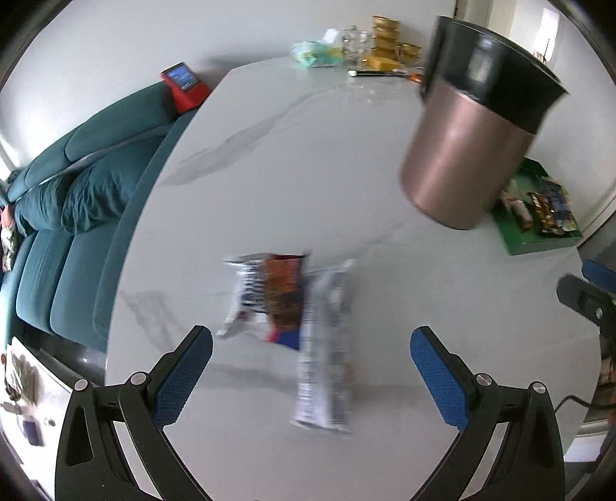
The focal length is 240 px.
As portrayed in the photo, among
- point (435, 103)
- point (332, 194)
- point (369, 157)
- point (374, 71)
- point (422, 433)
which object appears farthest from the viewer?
point (374, 71)

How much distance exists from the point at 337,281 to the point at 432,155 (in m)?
0.176

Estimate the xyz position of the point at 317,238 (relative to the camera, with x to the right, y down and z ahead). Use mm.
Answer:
(9, -23, 258)

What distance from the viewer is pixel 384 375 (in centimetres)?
19.1

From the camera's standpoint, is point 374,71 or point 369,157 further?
point 374,71

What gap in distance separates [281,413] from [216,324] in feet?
0.344

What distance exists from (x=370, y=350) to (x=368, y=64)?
0.836 metres

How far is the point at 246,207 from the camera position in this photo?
0.279 metres

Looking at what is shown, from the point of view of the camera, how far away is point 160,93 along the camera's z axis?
56.3 cm

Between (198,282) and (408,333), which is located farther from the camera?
(198,282)

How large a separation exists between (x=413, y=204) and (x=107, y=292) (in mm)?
571

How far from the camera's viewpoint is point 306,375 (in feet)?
0.547

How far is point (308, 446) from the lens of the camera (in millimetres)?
161

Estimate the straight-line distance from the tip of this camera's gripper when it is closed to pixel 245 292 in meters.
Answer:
0.078

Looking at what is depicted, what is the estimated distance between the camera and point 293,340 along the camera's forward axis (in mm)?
194

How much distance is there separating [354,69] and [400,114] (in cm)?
30.5

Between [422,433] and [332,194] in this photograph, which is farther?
[332,194]

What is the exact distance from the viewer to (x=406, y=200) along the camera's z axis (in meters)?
0.286

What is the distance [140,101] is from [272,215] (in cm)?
86.7

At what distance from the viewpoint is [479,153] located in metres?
0.172

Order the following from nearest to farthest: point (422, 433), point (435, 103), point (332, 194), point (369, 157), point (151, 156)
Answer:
point (422, 433), point (435, 103), point (332, 194), point (369, 157), point (151, 156)

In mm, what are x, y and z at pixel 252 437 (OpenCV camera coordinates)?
(-51, 160, 164)

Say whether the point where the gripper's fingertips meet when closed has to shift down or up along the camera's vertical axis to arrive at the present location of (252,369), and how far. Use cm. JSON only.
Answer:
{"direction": "down", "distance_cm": 6.5}

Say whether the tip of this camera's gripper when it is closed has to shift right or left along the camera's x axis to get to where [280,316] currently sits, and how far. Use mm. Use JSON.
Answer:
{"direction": "left", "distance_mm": 24}

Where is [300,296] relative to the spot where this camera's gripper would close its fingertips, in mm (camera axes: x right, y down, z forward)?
(-8, -4, 67)

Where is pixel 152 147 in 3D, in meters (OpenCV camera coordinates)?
(-0.578, -0.411, 0.657)

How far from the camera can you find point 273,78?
499 mm
